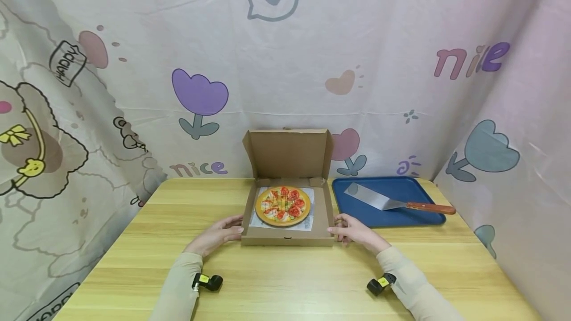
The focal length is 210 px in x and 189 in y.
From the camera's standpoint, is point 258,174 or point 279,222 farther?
point 258,174

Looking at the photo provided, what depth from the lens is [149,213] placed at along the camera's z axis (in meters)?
0.639

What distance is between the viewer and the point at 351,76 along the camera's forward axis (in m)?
0.529

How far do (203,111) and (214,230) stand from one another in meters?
0.358

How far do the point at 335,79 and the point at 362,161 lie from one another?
0.342 metres

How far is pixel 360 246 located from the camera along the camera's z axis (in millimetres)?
544

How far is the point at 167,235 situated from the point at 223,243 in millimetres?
166

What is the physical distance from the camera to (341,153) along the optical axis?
70.1cm

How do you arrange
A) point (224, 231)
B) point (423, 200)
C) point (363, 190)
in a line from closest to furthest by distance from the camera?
point (224, 231), point (423, 200), point (363, 190)

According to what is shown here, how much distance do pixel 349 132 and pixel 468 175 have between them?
0.361 metres

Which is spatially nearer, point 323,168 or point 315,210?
point 315,210

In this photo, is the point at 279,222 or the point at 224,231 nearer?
the point at 224,231

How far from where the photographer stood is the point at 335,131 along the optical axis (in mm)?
634

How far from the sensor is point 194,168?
74.8 cm

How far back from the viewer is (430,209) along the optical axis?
565mm

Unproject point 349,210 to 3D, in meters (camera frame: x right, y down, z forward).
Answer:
(0.184, 0.177, 0.654)

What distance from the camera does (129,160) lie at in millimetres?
664

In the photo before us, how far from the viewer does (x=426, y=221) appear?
615 mm

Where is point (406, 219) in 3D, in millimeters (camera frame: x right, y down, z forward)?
(351, 203, 628)

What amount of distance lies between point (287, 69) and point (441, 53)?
370 millimetres

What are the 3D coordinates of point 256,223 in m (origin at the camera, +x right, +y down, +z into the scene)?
(-0.102, 0.209, 0.610)

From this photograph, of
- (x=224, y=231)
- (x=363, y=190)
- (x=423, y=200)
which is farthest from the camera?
(x=363, y=190)

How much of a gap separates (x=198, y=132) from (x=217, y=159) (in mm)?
123
